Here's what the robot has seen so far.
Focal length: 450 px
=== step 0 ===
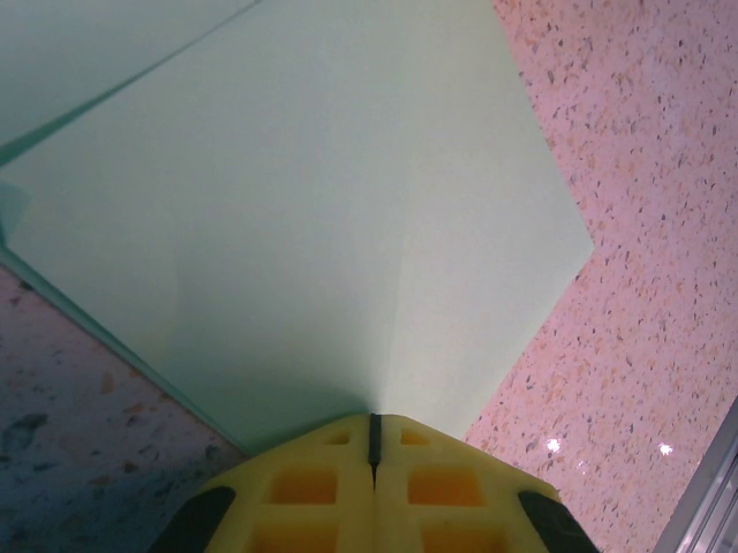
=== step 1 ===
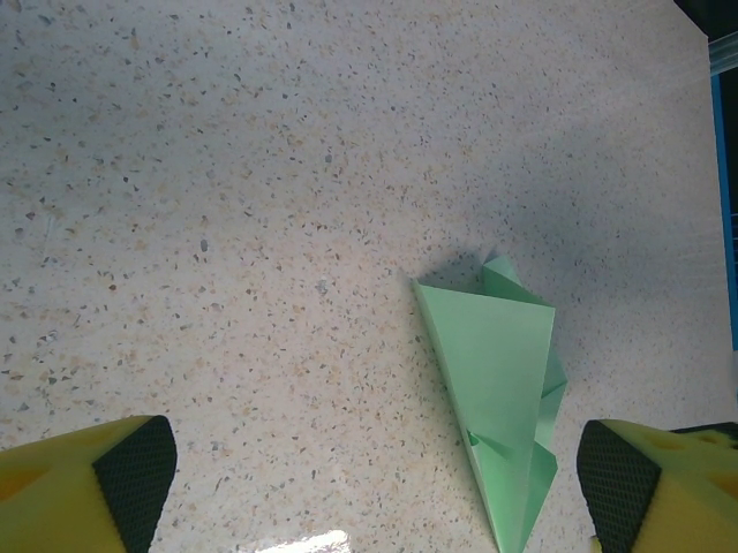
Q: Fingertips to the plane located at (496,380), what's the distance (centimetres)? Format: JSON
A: {"estimate_cm": 19.7}
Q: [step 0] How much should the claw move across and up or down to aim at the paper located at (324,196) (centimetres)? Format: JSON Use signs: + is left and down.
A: {"left_cm": 0.9, "down_cm": -4.9}
